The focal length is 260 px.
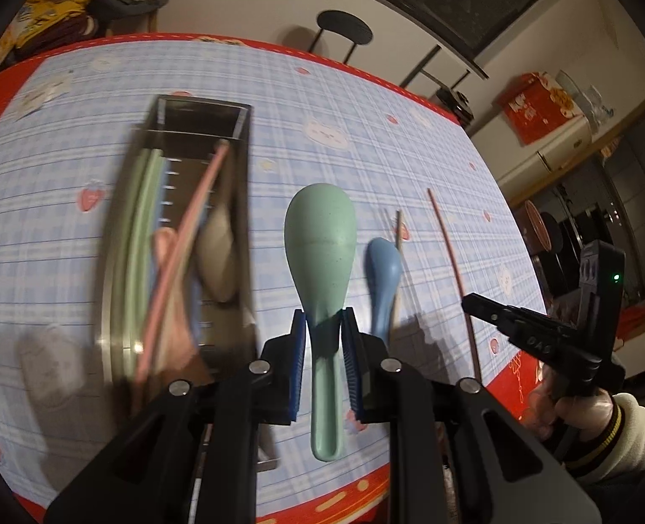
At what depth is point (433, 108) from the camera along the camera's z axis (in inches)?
22.75

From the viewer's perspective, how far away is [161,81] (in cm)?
21.6

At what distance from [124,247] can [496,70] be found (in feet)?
7.019

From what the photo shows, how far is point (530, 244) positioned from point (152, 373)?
1.294 meters

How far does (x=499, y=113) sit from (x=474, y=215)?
183.7 centimetres

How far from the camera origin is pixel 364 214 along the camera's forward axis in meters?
0.277

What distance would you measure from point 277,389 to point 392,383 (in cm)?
3.6

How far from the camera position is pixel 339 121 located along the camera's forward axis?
13.00 inches

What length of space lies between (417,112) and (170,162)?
0.536 metres

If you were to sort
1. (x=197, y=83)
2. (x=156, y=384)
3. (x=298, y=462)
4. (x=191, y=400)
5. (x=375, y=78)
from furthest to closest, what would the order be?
(x=375, y=78)
(x=197, y=83)
(x=298, y=462)
(x=156, y=384)
(x=191, y=400)

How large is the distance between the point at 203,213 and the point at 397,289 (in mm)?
198

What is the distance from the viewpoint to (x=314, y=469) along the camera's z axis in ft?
0.506

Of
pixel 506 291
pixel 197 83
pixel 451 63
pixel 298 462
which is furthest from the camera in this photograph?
pixel 451 63

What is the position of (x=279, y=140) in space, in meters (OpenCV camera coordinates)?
(-0.048, -0.134, 0.262)

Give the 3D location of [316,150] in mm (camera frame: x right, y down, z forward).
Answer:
(-7, -129, 282)

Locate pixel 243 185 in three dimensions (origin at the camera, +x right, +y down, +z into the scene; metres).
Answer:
(-0.056, -0.054, 0.174)

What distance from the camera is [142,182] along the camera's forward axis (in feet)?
0.552

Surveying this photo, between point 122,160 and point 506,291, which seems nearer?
point 122,160

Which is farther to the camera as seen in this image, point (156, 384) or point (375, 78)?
point (375, 78)

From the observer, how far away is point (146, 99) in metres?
0.200

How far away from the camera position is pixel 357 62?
107.5cm

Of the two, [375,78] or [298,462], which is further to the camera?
[375,78]

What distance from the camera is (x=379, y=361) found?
0.276 ft
